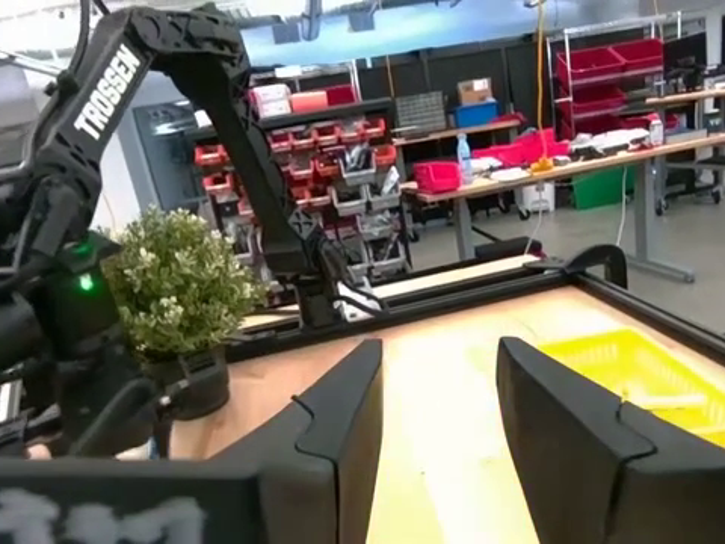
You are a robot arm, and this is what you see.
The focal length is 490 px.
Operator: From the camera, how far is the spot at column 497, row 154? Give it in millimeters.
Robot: 2586 mm
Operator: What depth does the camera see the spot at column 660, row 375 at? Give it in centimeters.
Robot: 37.6 cm
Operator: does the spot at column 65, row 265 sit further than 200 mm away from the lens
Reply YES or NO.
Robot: YES
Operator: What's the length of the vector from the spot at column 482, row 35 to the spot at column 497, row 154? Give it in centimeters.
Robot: 269.7 cm
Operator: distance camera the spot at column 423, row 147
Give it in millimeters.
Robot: 3965 mm
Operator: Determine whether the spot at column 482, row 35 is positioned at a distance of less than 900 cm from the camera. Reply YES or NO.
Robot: YES
